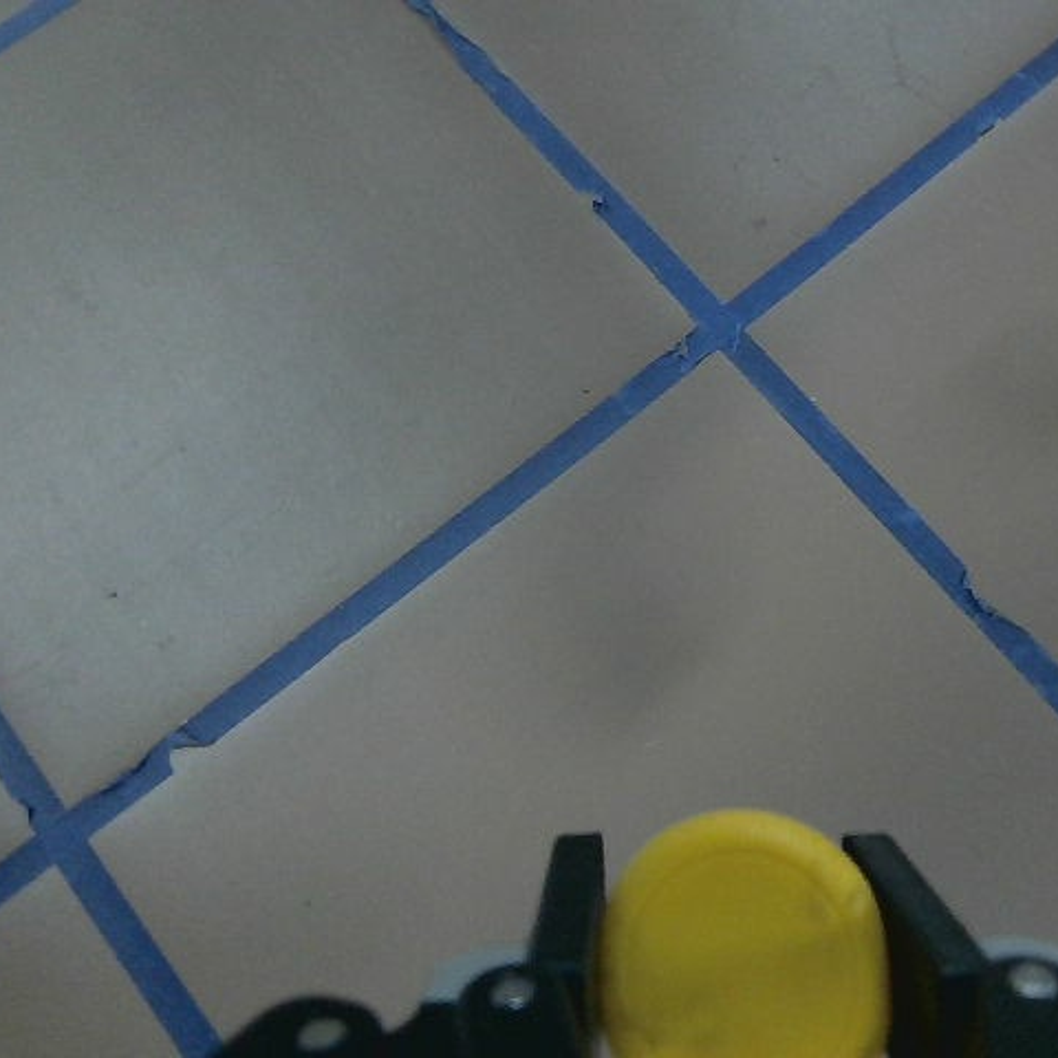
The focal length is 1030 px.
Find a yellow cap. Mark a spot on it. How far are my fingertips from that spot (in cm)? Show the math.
Where the fingertips would meet: pixel (725, 898), depth ≈ 16.0 cm
Yellow cap: pixel (741, 931), depth ≈ 13.4 cm
Forward = object depth - fingertip depth = 13.4 - 16.0 = -2.6 cm
Right of the fingertips ≈ 0.0 cm
Down from the fingertips ≈ -0.5 cm
Distance = √(forward² + right² + down²) = √((-2.6)² + 0.0² + (-0.5)²) = 2.6 cm
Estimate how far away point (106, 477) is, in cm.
31.1
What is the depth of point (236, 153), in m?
0.338
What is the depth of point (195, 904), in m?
0.280
